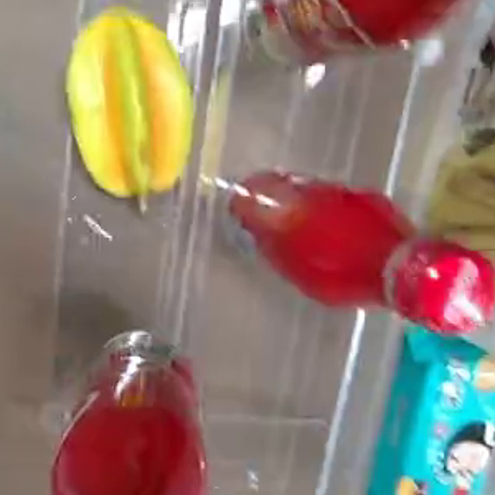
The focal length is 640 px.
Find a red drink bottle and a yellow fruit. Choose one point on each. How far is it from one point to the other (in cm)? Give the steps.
Red drink bottle: pixel (342, 243), depth ~ 23.9 cm
Yellow fruit: pixel (126, 78), depth ~ 34.4 cm
Offset across the image ~ 13.6 cm
Depth offset = 34.4 - 23.9 = 10.5 cm
Total distance = sqrt(offset across the image**2 + depth offset**2) = sqrt(13.6**2 + 10.5**2) = 17.2 cm
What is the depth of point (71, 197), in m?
0.421
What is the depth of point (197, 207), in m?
0.437
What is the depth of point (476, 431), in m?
0.299
